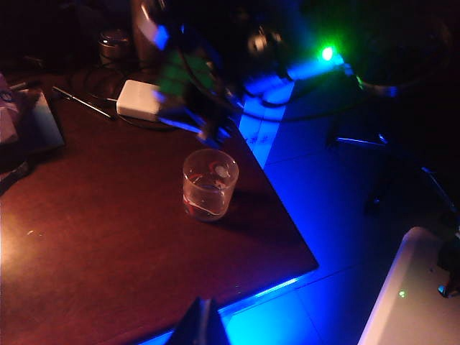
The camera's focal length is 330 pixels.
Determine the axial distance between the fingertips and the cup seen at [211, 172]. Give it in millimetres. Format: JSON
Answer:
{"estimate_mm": 371}
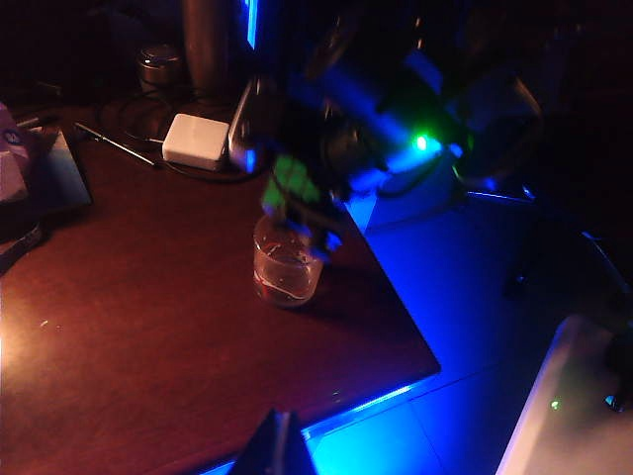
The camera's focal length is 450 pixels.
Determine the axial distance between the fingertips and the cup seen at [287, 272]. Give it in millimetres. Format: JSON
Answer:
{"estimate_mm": 320}
